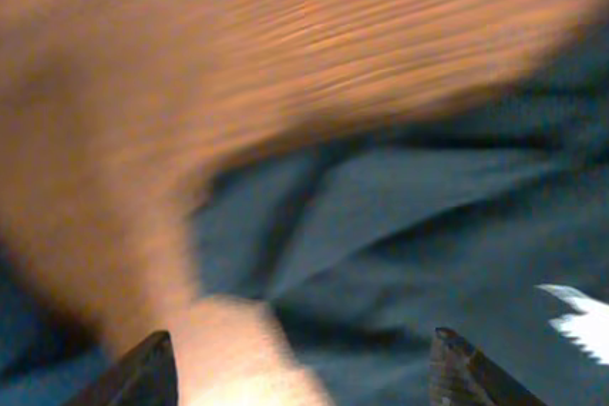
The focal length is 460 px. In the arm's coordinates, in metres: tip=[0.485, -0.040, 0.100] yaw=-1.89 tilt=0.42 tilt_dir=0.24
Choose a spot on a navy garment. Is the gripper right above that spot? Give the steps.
Navy garment: at (397, 232)
Where the gripper would land: (360, 245)
Error right in the picture ≈ 0.016 m
Error up in the picture ≈ 0.006 m
Picture right, in the arm's axes = (cos(yaw), sin(yaw)) = (cos(-1.89), sin(-1.89)) = (-0.314, -0.949)
Picture up, in the arm's axes = (-sin(yaw), cos(yaw)) = (0.949, -0.314)
Move = error right * picture right + error up * picture up = 0.016 * (-0.314, -0.949) + 0.006 * (0.949, -0.314) = (0.001, -0.017) m
Goal = tip + move = (0.485, -0.040) + (0.001, -0.017) = (0.486, -0.057) m
Length of the move = sqrt(0.001^2 + (-0.017)^2) = 0.017 m
Lined up (within 0.02 m)? 0.017 < 0.02, so yes
